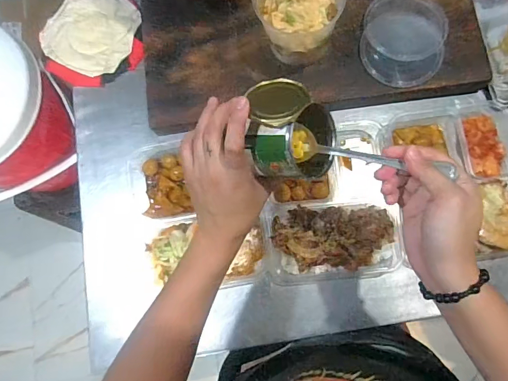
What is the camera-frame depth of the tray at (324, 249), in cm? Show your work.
Edges: (264, 245), (398, 237)
Physical size across the view ≈ 18.7 cm
Size in pixels = √((398 − 264)² + (245 − 237)²) = 134 px
Focal length ≈ 400 px
Depth = focal length × physical size / size in pixels = 400 × 18.7 / 134 = 55.8 cm
